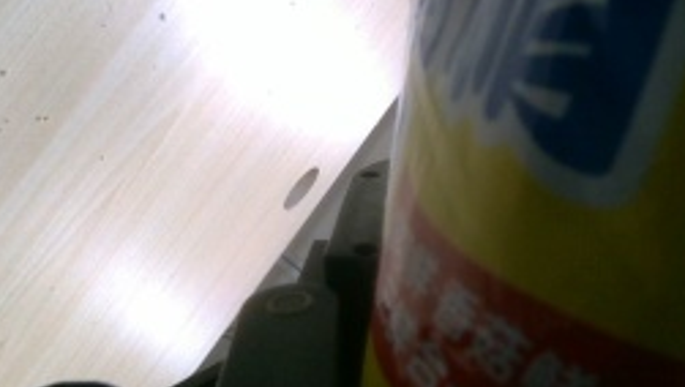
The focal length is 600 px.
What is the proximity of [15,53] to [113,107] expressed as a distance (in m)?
0.070

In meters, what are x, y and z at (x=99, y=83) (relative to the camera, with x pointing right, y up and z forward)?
(-0.107, 0.050, 0.281)

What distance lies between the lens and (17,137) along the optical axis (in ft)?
0.862

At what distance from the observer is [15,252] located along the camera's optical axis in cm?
31.4

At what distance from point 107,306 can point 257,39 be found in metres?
0.222

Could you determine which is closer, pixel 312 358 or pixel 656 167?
pixel 656 167

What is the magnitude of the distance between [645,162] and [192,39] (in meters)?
0.297

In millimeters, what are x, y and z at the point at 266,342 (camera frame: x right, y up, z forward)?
(-9, -19, 79)

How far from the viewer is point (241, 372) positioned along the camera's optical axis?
0.074m

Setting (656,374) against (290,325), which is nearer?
(656,374)

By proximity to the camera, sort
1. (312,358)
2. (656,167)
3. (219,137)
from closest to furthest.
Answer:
(656,167), (312,358), (219,137)

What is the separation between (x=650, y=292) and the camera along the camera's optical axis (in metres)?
0.048

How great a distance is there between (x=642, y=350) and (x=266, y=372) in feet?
0.142

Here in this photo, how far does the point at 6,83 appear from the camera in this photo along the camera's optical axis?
0.780ft

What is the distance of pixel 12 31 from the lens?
0.224m

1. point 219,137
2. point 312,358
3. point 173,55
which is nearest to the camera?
point 312,358

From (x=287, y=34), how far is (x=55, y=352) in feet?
0.859

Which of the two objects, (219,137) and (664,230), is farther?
(219,137)

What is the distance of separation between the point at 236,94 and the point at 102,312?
0.184m

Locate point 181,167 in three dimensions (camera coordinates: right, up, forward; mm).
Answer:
(-102, 17, 401)

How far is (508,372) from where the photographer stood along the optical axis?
0.187ft

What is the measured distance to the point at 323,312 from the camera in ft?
0.278

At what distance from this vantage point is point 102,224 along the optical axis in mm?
367
